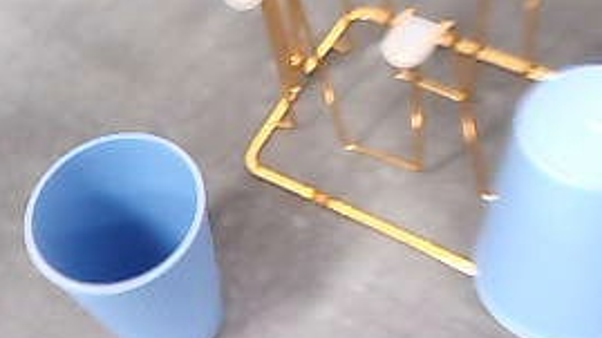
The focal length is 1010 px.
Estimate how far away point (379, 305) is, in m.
0.516
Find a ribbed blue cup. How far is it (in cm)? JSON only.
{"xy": [117, 222], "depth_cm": 50.9}
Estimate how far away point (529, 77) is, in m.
0.557
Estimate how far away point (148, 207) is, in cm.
50.1
